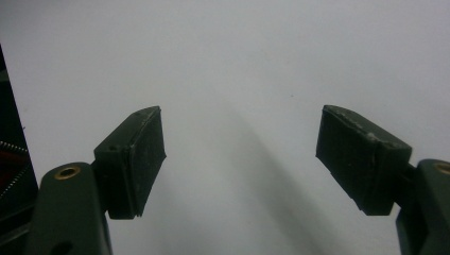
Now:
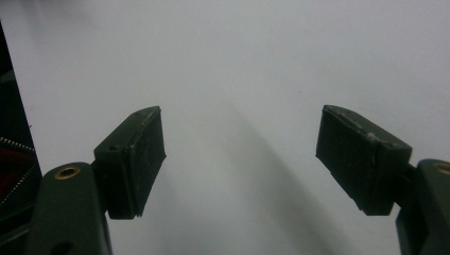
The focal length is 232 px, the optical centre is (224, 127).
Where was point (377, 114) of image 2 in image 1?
[370, 117]
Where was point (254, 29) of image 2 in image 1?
[250, 32]
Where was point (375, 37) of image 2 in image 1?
[367, 43]
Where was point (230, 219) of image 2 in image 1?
[227, 220]
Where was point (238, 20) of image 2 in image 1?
[234, 24]
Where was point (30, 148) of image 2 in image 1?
[23, 149]
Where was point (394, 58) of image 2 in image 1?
[386, 63]
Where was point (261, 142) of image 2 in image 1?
[257, 144]
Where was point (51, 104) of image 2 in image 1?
[45, 105]
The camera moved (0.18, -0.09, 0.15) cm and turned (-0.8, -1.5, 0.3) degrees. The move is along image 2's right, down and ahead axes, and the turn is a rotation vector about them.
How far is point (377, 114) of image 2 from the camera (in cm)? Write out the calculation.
Same point in image 1: (370, 117)
Lens distortion: small
Without the rotation = (370, 117) rotated by (0.8, 1.5, -0.3) degrees = (379, 113)
Parallax in x = 379 − 377 = 2 px, too small to triangulate
Depth ≈ 14.8 cm
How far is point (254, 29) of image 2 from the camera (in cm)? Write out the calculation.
Same point in image 1: (250, 32)
Lens distortion: small
Without the rotation = (250, 32) rotated by (0.8, 1.5, -0.3) degrees = (256, 28)
Parallax in x = 256 − 254 = 2 px, too small to triangulate
Depth ≈ 20.4 cm
